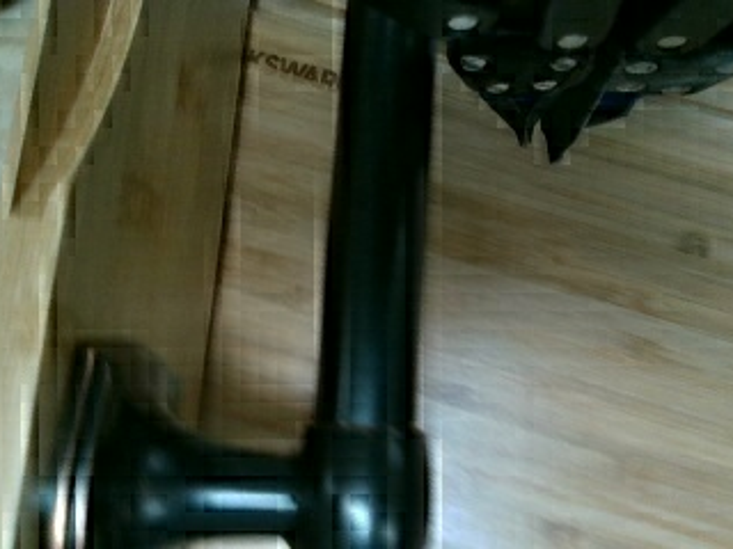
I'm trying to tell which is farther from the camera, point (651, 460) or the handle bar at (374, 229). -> Point (651, 460).
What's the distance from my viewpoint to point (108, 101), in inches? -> Around 5.5 in.
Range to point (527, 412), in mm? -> Around 209 mm.
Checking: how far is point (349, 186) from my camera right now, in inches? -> Around 6.2 in.
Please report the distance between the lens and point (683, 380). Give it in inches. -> Around 8.2 in.
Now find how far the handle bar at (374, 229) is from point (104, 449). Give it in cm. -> Around 6.7 cm.
